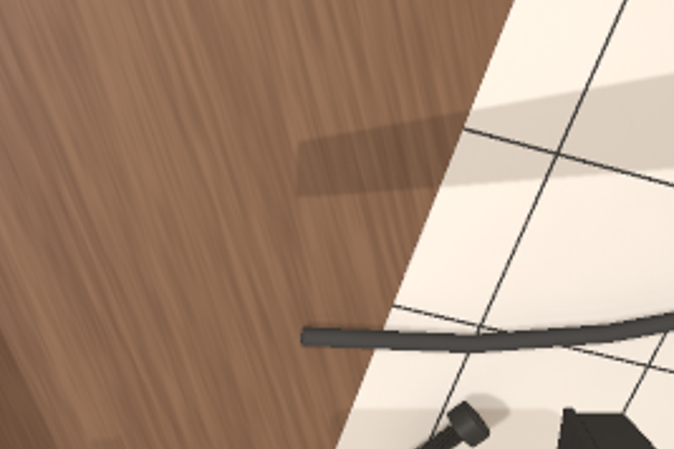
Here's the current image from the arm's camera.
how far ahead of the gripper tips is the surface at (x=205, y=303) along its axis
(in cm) ~9.8 cm
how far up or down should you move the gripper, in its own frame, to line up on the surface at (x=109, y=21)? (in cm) up: 4.3 cm
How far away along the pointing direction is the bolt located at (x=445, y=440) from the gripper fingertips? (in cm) ~9.3 cm
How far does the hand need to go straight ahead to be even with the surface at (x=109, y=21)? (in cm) ~9.7 cm
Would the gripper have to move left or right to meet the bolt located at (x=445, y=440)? right
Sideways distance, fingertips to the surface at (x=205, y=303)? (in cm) left: 0.5 cm
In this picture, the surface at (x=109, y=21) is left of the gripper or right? left
